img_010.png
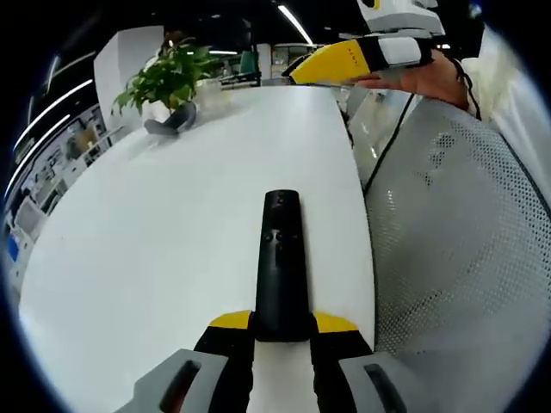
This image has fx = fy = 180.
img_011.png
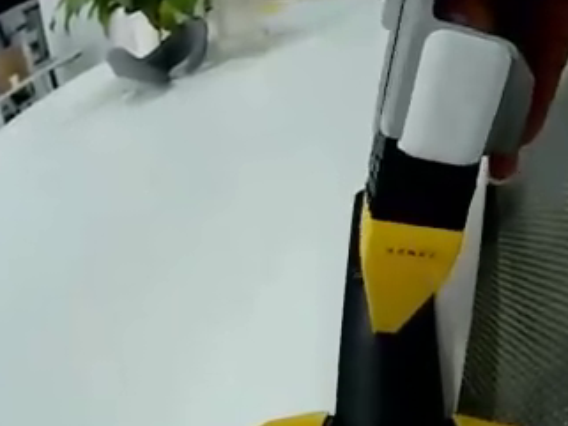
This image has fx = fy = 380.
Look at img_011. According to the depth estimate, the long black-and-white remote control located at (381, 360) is 11.2 centimetres from the camera.
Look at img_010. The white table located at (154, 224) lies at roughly 19.5 centimetres from the camera.
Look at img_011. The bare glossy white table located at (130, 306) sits 19.7 centimetres from the camera.
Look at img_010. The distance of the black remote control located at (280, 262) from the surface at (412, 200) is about 14.3 centimetres.
